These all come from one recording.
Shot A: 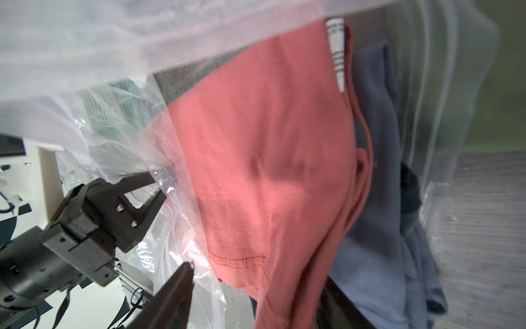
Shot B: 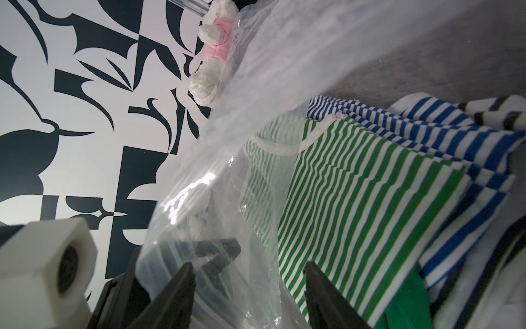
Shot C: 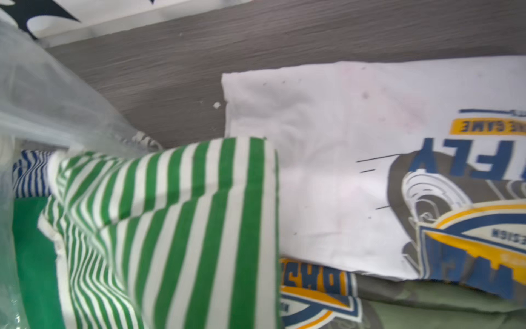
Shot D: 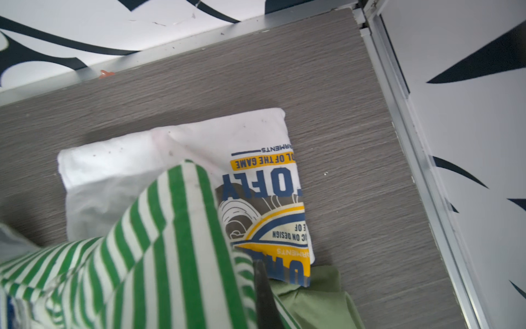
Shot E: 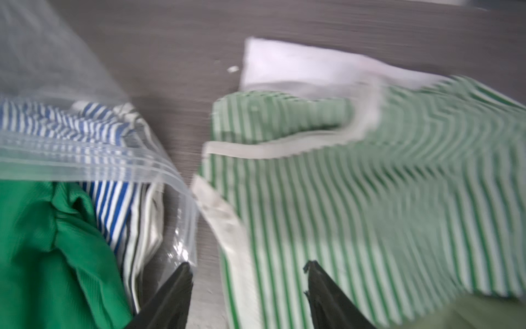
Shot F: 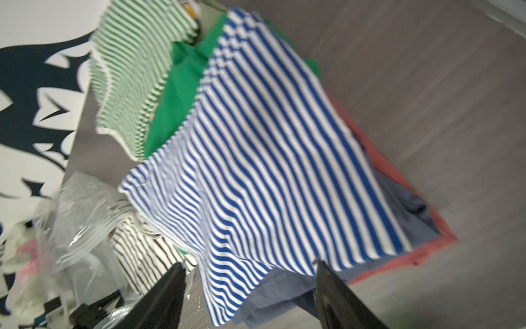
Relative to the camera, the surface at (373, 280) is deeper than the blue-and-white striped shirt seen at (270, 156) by 0.046 m.
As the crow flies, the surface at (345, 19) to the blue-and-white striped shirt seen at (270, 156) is 0.161 m.
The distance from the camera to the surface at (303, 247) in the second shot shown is 0.210 m.
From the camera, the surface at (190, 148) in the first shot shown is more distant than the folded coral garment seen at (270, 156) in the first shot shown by 0.053 m.
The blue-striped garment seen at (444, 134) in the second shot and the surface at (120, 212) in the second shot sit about 0.797 m from each other.
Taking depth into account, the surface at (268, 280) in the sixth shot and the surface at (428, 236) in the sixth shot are 0.156 m apart.
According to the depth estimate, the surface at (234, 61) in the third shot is 0.208 m from the camera.
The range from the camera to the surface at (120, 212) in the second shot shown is 0.628 m.
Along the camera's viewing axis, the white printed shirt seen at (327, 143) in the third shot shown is 0.161 m out.
